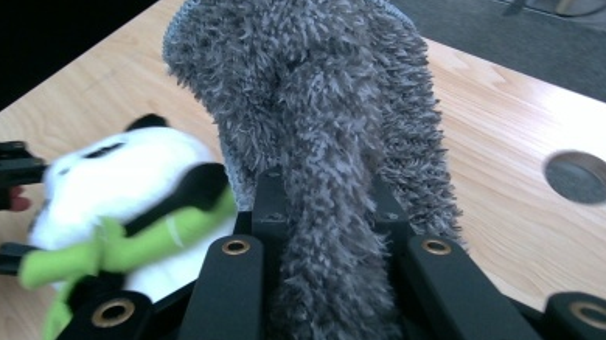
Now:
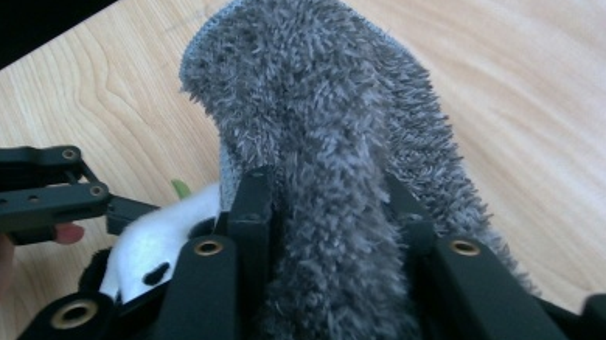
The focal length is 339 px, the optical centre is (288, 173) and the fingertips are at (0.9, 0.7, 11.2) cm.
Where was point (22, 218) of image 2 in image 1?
out of view
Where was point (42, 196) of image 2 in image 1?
[3, 164]
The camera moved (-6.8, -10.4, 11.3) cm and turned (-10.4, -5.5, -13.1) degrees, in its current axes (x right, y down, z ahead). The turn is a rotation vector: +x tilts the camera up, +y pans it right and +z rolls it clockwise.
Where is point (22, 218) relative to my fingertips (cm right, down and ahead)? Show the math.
Same point in image 1: out of view, so can't triangulate
Estimated depth ≈ 14.0 cm
Right of the camera = (x − centre x) × depth / focal length = (22 − 288) × 14.0 / 339 = -11.0 cm
Down from the camera = (y − centre y) × depth / focal length = (218 − 173) × 14.0 / 339 = 1.9 cm
Offset = (right, down, depth) − fingertips = (-11.0, 1.9, 14.0) − (0.9, 0.7, 11.2) = (-11.9, 1.2, 2.8) cm
Between the fingers? no
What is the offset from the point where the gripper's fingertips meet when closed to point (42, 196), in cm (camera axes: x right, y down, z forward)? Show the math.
Same point in image 1: (3, 164)
Lens distortion: small
Corrected for the turn = (3, 164) rotated by (10.4, 5.5, 13.1) degrees = (61, 46)
Disparity in y = 46 − 196 = -150 px
Pixels from centre = 46 − 173 = -127 px
Depth = (focal length × move down − pixels from centre × move ahead) / disparity = (339 × (-10.4) − (-127) × 11.3) / (-150) = (-3525.6 − (-1435.1)) / (-150) = -2090.5 / (-150) = 13.9 cm
Right of the camera = (x − centre x) × depth / focal length = (42 − 288) × 13.9 / 339 = -10.1 cm
Down from the camera = (y − centre y) × depth / focal length = (196 − 173) × 13.9 / 339 = 0.9 cm
Offset = (right, down, depth) − fingertips = (-10.1, 0.9, 13.9) − (0.9, 0.7, 11.2) = (-11.0, 0.2, 2.7) cm
Between the fingers? no
